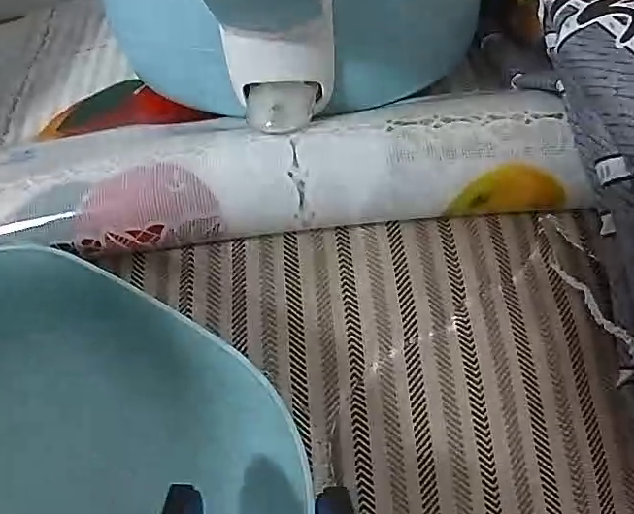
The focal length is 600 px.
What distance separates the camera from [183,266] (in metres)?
0.18

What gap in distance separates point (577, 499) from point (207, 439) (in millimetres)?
96

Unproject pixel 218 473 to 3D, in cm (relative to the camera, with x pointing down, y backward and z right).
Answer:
(5.1, -13.3, -2.3)

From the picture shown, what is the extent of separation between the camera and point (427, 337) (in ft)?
0.53

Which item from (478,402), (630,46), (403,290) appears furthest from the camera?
(403,290)

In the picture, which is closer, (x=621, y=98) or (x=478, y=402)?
(x=621, y=98)

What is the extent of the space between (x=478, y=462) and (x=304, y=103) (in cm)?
11.2

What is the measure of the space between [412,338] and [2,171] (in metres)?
0.15

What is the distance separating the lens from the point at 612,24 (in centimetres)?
13.4

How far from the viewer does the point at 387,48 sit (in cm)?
18.2

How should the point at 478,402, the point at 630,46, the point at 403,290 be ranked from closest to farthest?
the point at 630,46 → the point at 478,402 → the point at 403,290

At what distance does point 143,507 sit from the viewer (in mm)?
134

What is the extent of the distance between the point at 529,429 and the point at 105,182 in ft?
0.45

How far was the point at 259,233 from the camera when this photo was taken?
17.4 cm

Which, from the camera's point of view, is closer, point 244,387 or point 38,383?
point 244,387

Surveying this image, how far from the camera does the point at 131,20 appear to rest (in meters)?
0.19

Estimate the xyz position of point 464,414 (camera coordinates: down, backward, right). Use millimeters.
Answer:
(40, -149, 39)

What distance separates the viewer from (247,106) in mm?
181

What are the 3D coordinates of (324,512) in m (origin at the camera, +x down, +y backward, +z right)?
(0.047, -0.103, 0.002)

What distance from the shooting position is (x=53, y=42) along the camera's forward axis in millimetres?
268

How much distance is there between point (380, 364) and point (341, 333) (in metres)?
0.01

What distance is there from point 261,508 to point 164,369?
4.5 cm

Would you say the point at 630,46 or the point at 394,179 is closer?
the point at 630,46
